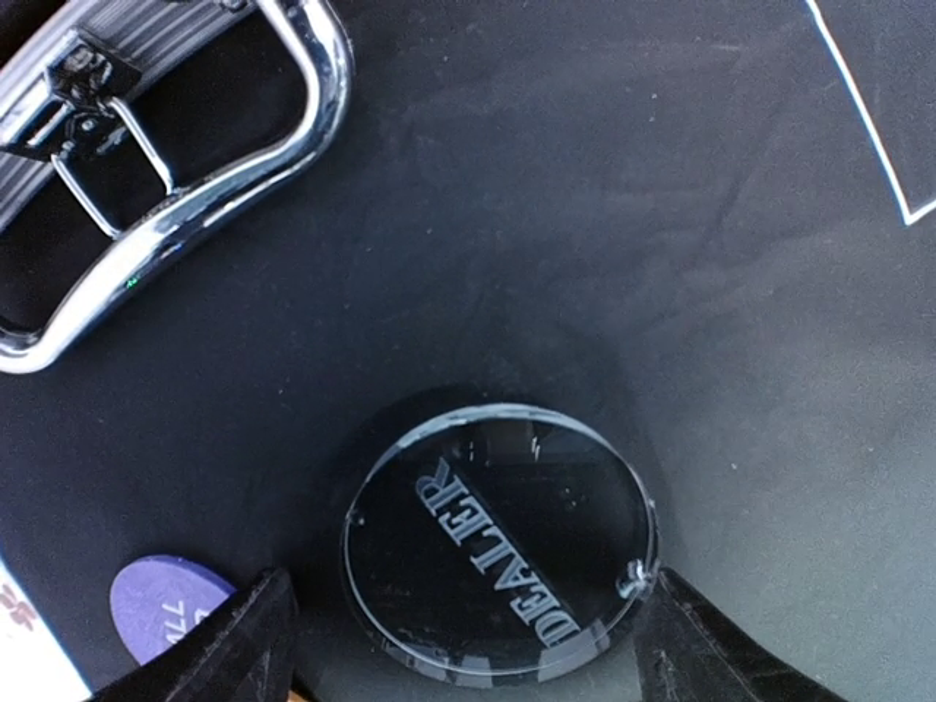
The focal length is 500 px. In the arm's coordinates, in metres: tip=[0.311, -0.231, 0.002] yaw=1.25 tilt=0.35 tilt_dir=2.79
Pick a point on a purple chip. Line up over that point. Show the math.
Purple chip: pixel (164, 593)
Where the gripper would land: (466, 596)
Gap right in the image ≈ -0.070 m
Gap up in the image ≈ -0.005 m
Image right, in the arm's axes = (cos(yaw), sin(yaw)) = (cos(1.25), sin(1.25)) = (0.315, 0.949)
Image up, in the arm's axes = (-sin(yaw), cos(yaw)) = (-0.949, 0.315)
Move = gap right * image right + gap up * image up = -0.070 * (0.315, 0.949) + (-0.005) * (-0.949, 0.315) = (-0.017, -0.068) m
Target = tip + move = (0.311, -0.231) + (-0.017, -0.068) = (0.294, -0.299) m
Distance to move = sqrt((-0.017)^2 + (-0.068)^2) = 0.070 m
Already lined up (within 0.02 m)? 0.070 >= 0.02, so no
